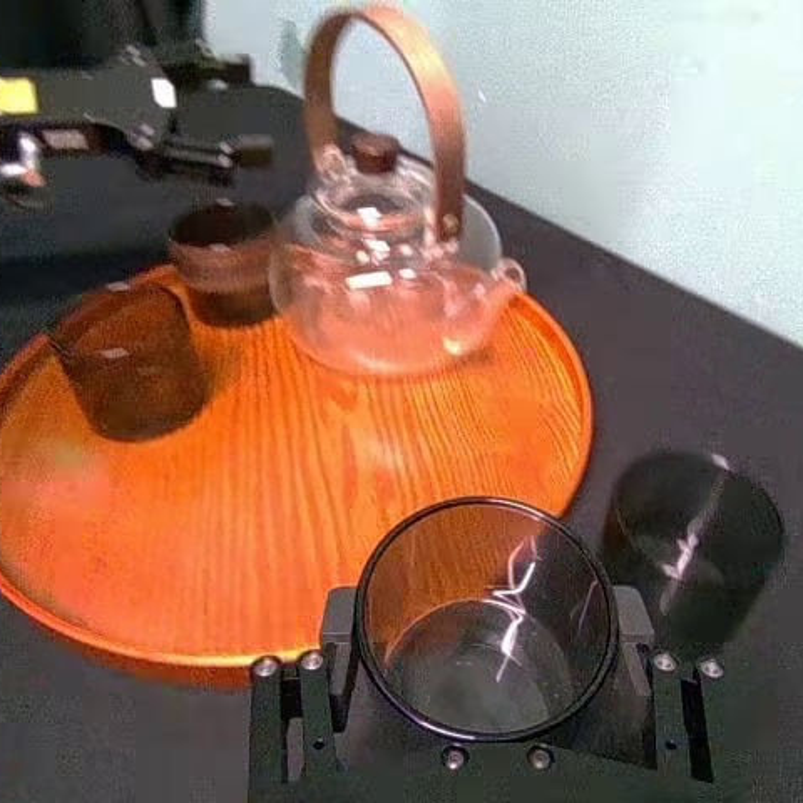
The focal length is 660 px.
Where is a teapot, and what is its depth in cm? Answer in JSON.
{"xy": [395, 283], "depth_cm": 35.6}
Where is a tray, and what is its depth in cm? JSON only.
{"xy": [183, 552], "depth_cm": 30.3}
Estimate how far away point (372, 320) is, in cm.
36.4
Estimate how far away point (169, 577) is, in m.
0.293
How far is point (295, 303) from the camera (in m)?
0.382
